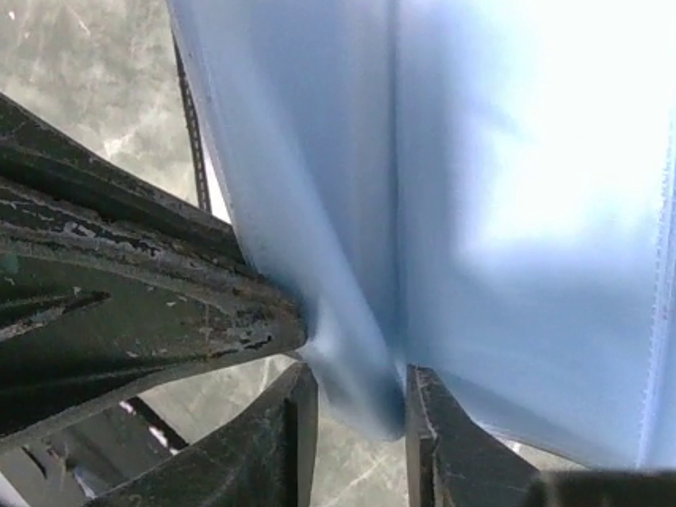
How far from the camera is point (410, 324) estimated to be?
0.497ft

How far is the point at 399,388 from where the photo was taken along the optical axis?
0.147 meters

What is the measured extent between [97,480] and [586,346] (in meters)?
0.255

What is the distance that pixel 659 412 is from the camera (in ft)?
0.392

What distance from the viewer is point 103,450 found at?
300 mm

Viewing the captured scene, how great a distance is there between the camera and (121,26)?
220 millimetres

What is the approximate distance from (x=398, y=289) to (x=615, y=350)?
4.8cm

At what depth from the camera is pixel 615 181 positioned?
0.378 feet

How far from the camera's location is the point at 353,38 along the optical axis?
13.1cm

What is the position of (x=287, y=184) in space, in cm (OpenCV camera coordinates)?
(-0.9, -1.2, 12.5)

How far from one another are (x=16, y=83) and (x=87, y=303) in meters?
0.192

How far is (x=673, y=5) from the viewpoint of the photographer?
0.104 meters

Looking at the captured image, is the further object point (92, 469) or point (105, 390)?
point (92, 469)

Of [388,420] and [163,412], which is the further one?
[163,412]

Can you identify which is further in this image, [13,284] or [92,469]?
[92,469]

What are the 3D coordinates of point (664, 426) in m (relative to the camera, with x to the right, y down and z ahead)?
(0.060, 0.032, 0.120)

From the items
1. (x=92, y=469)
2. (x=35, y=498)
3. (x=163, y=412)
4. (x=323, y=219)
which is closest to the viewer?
(x=323, y=219)

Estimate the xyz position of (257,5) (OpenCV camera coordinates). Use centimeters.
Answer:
(-1.3, -4.1, 11.9)

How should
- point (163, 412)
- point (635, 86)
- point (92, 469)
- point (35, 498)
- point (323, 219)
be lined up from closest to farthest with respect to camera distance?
point (635, 86), point (323, 219), point (163, 412), point (92, 469), point (35, 498)

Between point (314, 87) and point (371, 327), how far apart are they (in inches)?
1.85

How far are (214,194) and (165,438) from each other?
0.109 m

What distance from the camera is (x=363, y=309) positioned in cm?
13.5

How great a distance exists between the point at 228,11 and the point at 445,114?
44 millimetres
